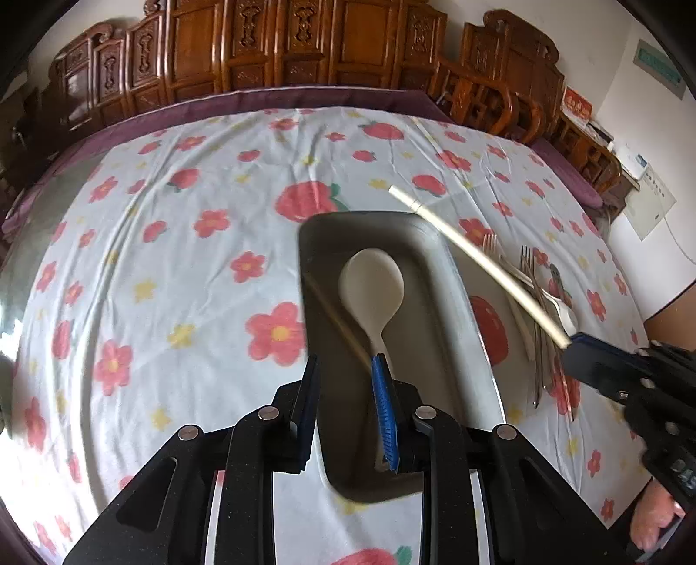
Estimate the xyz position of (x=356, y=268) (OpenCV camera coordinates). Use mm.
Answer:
(7, -22, 218)

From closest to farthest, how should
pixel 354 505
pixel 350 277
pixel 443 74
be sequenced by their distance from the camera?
pixel 354 505, pixel 350 277, pixel 443 74

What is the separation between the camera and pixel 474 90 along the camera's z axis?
628mm

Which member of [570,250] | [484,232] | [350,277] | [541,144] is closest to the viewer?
[350,277]

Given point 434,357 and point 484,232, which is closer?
point 434,357

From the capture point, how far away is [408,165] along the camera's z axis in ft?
1.18

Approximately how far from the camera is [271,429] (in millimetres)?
73

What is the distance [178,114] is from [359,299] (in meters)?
1.01

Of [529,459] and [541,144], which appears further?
[541,144]

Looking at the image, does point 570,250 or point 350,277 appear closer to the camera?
point 350,277

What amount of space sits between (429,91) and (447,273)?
1147mm

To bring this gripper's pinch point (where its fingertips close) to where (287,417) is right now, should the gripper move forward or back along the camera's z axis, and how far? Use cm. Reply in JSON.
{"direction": "back", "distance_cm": 5.0}

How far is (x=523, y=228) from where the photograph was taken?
0.33 metres

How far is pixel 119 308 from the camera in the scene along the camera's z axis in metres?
0.20

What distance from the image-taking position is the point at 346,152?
0.36 meters

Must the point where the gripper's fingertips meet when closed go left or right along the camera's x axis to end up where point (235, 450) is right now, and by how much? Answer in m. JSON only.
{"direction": "left", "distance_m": 0.030}

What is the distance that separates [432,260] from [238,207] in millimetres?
220

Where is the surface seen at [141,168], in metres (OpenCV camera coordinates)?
(-0.349, -0.216, 0.313)

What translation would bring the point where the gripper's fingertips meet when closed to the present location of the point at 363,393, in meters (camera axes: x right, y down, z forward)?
(0.013, 0.040, 0.066)

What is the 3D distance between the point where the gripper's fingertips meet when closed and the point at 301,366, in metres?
0.08

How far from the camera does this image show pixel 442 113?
785mm

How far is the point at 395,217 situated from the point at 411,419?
18.3cm

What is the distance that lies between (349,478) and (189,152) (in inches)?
18.99

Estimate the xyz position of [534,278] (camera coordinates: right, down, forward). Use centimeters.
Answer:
(22.3, -2.1, 26.2)

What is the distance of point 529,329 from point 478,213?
17.4cm

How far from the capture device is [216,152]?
0.34 meters

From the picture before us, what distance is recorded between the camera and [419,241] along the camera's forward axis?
0.791 ft
